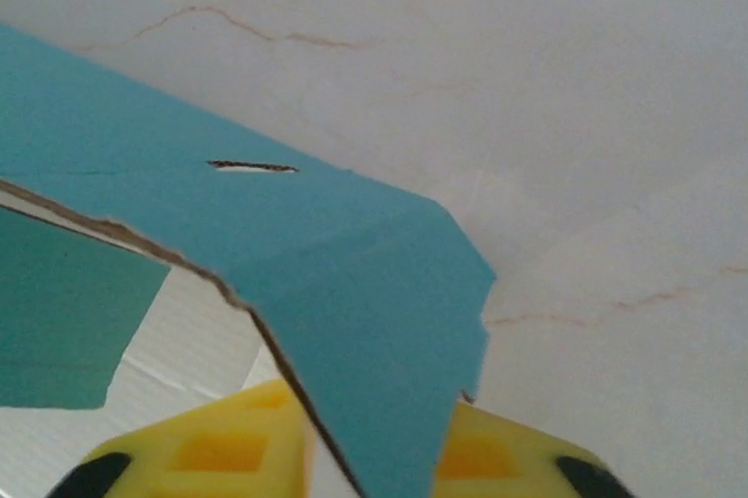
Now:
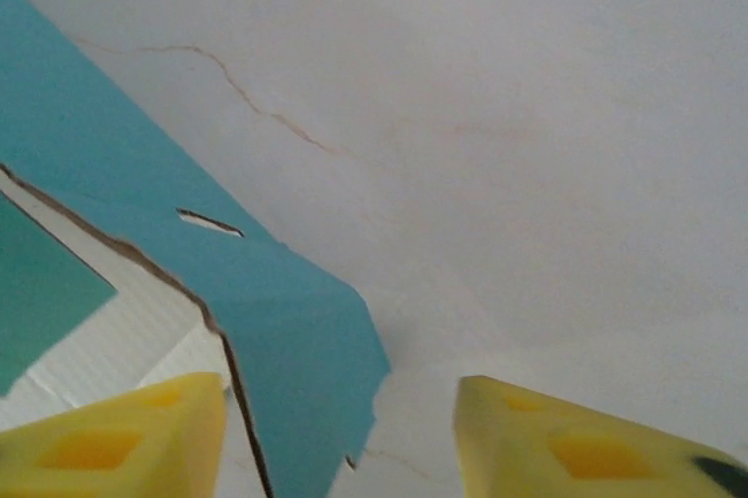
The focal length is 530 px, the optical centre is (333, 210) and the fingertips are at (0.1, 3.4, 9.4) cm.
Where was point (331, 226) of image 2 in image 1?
[386, 118]
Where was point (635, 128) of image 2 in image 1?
out of view
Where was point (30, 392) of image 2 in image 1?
[144, 382]
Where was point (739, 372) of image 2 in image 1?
out of view
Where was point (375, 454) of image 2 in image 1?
[517, 321]
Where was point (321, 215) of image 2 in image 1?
[373, 112]
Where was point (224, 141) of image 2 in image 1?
[250, 81]
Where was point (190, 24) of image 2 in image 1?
out of view
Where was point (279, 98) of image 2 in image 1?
[288, 18]
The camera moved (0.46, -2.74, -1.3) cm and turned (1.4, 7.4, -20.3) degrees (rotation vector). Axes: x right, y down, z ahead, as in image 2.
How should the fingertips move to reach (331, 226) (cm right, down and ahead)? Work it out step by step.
In image 1: (386, 118)
Lens distortion: small
Corrected for the turn = (386, 118) rotated by (-1.4, -7.4, 20.3) degrees = (345, 144)
Disparity in y = 144 - 226 = -82 px
Pixels from centre = 144 - 210 = -66 px
Depth = (focal length * move down - pixels from centre * move ahead) / disparity = (530 * (-2.74) - (-66) * (-1.3)) / (-82) = (-1452.2 - 85.8) / (-82) = -1538 / (-82) = 18.8 cm
Right of the camera = (x - centre x) * depth / focal length = (331 - 333) * 18.8 / 530 = -0.1 cm
Down from the camera = (y - centre y) * depth / focal length = (226 - 210) * 18.8 / 530 = 0.6 cm
From the fingertips = (right, down, depth) - fingertips = (-0.1, 0.6, 18.8) - (0.1, 3.4, 9.4) = (-0.2, -2.8, 9.4) cm
Would closing now pinch that exact spot? no
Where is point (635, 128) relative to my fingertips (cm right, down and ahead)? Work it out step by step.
In image 1: out of view, so can't triangulate
Depth: about 18.9 cm
Right of the camera: about 10.9 cm
Down from the camera: about -3.0 cm
From the fingertips = (right, down, depth) - fingertips = (10.9, -3.0, 18.9) - (0.1, 3.4, 9.4) = (10.8, -6.4, 9.5) cm
Would closing now pinch that exact spot? no
